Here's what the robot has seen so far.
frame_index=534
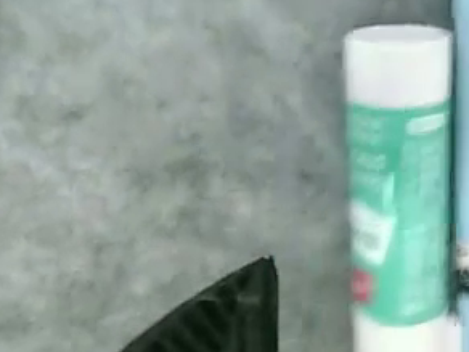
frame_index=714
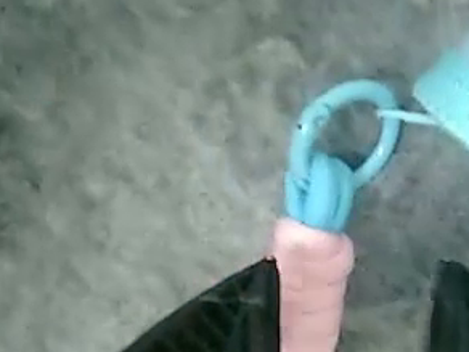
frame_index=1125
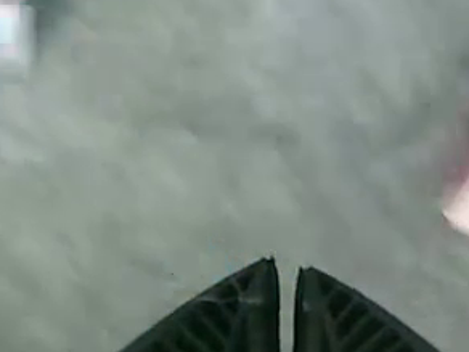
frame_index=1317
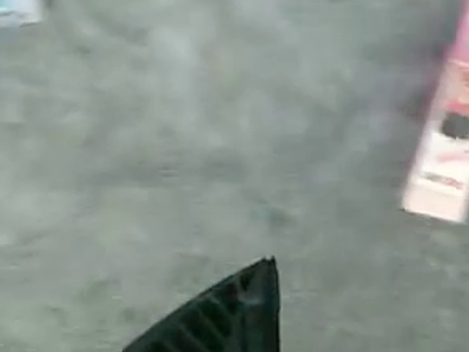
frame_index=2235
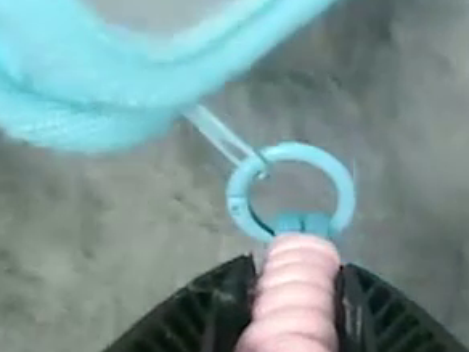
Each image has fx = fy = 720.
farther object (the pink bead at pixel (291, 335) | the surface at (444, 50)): The surface at (444, 50)
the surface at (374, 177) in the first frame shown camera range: 14 centimeters
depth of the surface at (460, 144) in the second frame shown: 14 centimeters
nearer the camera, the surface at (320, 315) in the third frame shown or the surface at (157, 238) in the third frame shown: The surface at (320, 315) in the third frame shown
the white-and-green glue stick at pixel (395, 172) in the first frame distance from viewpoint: 14 centimeters
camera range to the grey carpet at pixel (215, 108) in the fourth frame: 20 centimeters
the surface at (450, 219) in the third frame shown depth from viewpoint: 20 centimeters
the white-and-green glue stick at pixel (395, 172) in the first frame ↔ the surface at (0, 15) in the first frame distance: 9 centimeters
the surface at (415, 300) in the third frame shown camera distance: 22 centimeters
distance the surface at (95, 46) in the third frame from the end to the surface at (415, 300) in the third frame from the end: 12 centimeters
